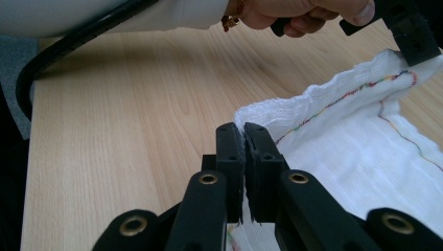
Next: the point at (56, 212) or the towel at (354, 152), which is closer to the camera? point at (56, 212)
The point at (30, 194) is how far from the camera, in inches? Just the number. 6.1
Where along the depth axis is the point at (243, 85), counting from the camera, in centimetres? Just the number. 25.8
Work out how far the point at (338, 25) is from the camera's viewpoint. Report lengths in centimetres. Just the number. 39.0
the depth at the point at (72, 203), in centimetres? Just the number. 15.6
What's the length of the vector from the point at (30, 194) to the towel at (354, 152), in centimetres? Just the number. 26.9
